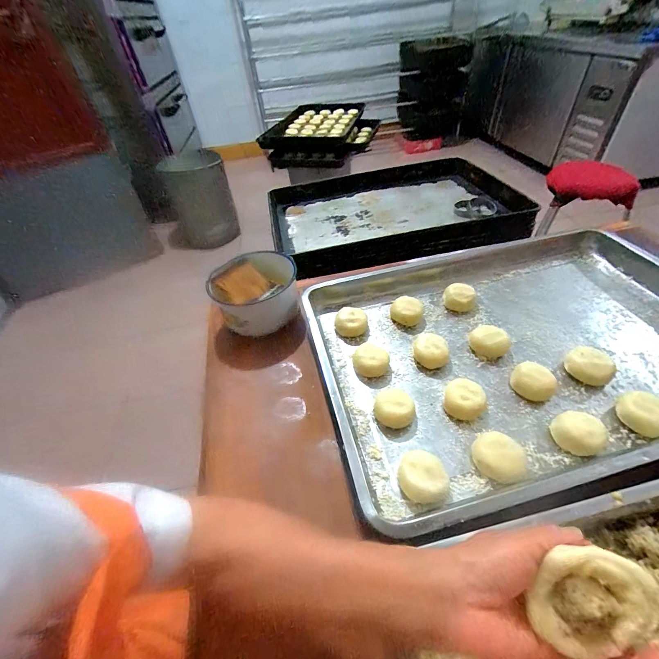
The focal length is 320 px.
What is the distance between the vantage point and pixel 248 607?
8.76 inches

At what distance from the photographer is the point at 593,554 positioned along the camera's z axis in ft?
0.679

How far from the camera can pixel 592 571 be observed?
0.204 metres

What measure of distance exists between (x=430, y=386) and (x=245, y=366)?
28.3 cm

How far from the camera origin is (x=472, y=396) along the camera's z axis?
41.1 cm

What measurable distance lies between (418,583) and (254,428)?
0.286 m

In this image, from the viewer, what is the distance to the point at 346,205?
949 millimetres

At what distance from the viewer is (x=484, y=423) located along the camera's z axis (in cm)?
41.0

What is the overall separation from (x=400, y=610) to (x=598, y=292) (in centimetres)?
60.3

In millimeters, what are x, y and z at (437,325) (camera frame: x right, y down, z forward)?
(180, -7, 543)

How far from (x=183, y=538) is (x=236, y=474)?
0.159 meters

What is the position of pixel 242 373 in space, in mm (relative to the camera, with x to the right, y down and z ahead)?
(-136, 69, 507)

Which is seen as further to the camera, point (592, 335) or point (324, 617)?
point (592, 335)

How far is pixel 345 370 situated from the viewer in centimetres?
48.4

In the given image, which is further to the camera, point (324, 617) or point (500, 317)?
point (500, 317)

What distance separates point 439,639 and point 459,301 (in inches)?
18.16

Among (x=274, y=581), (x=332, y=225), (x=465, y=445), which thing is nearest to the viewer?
(x=274, y=581)

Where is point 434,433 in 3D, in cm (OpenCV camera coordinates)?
(13.2, 13.1, 40.9)

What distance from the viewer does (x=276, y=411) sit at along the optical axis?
45.2cm

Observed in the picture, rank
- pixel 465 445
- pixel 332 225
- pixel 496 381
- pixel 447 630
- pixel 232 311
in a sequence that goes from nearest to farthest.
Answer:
pixel 447 630 < pixel 465 445 < pixel 496 381 < pixel 232 311 < pixel 332 225

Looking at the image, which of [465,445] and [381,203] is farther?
[381,203]

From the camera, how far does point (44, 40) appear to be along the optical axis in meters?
0.268

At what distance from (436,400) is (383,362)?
8.8 centimetres
